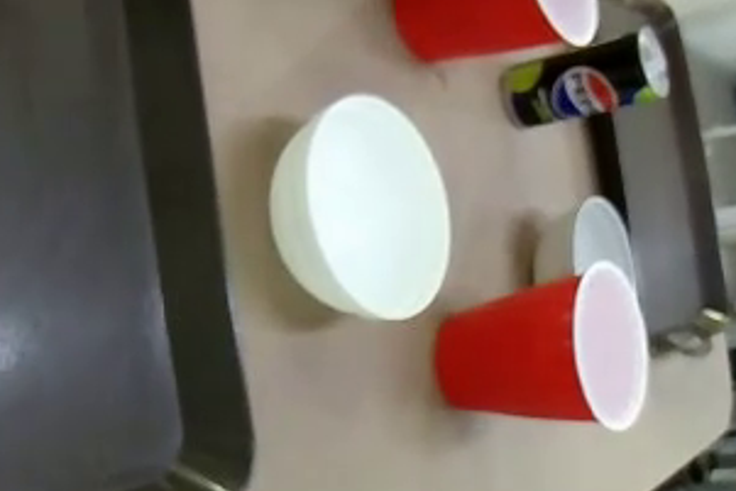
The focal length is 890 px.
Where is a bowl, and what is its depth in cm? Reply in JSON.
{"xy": [360, 203], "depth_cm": 43.6}
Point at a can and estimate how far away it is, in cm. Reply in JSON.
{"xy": [619, 74], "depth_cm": 55.6}
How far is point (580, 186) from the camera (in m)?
0.715
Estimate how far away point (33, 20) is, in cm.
34.0
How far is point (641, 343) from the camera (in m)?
0.511
